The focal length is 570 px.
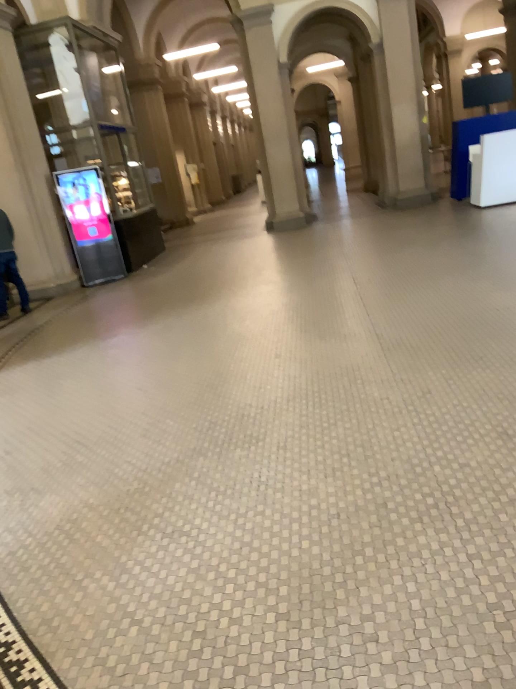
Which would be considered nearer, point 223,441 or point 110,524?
point 110,524

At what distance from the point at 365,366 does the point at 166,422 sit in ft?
4.47

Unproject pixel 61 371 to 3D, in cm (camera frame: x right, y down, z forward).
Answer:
(-171, 25, 498)

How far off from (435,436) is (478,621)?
1.17 meters

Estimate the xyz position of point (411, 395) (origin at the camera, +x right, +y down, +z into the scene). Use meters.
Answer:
(0.87, 0.31, 3.30)

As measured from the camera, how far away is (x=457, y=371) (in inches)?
138

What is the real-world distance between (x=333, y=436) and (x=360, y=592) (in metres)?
1.13

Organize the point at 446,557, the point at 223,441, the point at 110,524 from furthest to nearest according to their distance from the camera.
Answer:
the point at 223,441 > the point at 110,524 > the point at 446,557

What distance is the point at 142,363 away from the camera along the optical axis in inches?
189

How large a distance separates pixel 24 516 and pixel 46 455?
678mm

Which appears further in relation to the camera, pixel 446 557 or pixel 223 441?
pixel 223 441

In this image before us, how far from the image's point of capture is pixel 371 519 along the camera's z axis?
2287 mm

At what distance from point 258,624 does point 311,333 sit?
3.01m

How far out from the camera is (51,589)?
2.24 meters

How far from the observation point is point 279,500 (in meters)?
2.53

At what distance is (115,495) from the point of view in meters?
2.83

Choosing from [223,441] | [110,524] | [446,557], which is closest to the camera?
[446,557]

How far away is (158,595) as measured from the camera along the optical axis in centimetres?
210

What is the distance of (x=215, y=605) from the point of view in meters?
2.00

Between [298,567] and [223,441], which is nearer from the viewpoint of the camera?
[298,567]

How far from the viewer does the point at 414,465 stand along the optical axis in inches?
102

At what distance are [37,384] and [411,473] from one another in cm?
335

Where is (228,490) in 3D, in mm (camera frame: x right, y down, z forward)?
(-143, 688, 2686)
